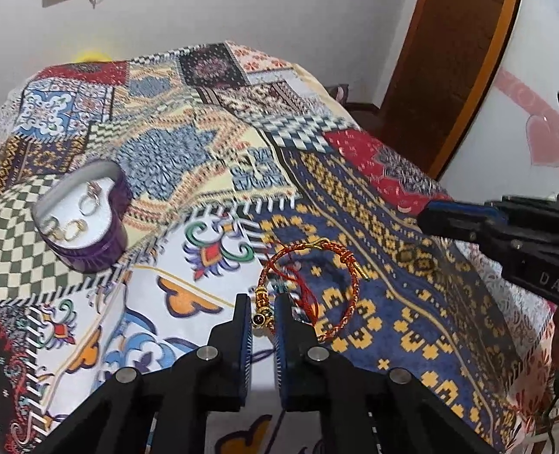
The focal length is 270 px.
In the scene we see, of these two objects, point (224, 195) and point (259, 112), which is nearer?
point (224, 195)

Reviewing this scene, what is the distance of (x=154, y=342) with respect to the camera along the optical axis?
0.12m

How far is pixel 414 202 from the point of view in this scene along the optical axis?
0.26 metres

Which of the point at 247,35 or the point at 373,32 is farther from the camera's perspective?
the point at 373,32

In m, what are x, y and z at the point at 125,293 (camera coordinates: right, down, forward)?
(-0.102, 0.044, 0.152)

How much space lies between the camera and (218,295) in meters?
0.15

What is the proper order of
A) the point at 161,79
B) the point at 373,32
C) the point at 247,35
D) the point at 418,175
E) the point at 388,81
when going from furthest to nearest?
the point at 388,81, the point at 373,32, the point at 247,35, the point at 161,79, the point at 418,175

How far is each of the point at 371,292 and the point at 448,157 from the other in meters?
1.20

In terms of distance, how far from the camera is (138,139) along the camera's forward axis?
277mm

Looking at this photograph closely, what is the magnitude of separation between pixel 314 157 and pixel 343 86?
1487 mm

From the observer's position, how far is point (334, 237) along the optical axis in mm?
188

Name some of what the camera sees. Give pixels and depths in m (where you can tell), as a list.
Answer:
- purple heart-shaped tin [91, 221]: 0.178 m
- red-and-gold bracelets [315, 277]

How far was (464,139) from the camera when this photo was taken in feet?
3.07

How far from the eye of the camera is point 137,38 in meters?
0.90

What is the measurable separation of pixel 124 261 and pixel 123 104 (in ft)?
1.37

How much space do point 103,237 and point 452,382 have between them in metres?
0.24

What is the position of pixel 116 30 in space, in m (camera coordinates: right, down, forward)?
(-0.743, -0.939, 0.804)

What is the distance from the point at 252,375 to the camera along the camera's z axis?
0.373 feet
